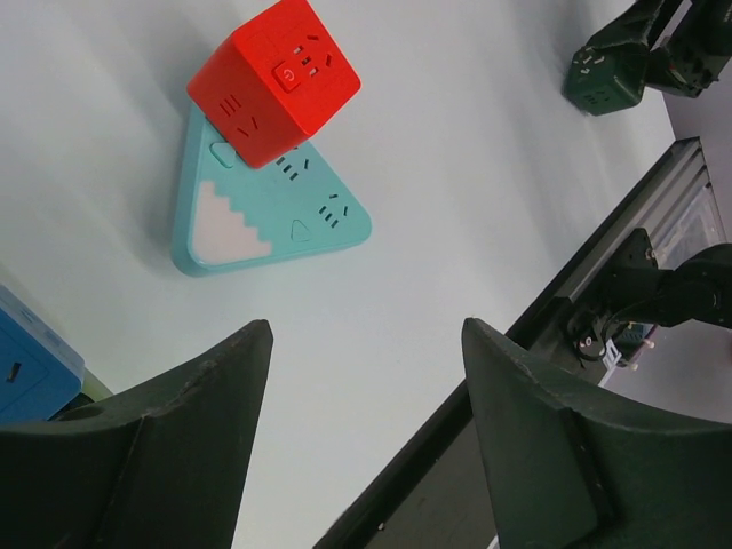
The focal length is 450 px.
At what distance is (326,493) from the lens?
13.53 inches

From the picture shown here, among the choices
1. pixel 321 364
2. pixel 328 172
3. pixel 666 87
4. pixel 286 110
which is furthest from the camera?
pixel 666 87

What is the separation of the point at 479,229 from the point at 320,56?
0.784 ft

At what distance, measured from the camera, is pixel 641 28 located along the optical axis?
417 mm

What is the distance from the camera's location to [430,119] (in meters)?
0.39

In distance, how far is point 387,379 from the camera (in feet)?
1.22

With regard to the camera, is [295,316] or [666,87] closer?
[295,316]

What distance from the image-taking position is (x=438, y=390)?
0.40 meters

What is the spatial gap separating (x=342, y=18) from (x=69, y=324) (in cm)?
28.5

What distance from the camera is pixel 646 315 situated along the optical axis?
0.48 m

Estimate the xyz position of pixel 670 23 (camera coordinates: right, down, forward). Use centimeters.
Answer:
(27.6, -23.4, 40.7)

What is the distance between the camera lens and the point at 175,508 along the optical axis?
3.07 inches

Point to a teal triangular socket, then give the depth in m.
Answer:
[268, 212], 0.274 m

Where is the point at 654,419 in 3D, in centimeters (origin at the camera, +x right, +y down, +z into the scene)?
(4.4, 2.2, 6.8)

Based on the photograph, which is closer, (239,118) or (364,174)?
(239,118)

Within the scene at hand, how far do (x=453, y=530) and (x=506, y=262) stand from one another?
0.26 metres

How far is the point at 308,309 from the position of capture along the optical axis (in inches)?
13.02

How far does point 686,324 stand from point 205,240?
27.32 inches

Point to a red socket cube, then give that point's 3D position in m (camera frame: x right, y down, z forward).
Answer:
(275,78), at (-0.046, -0.097, 0.216)
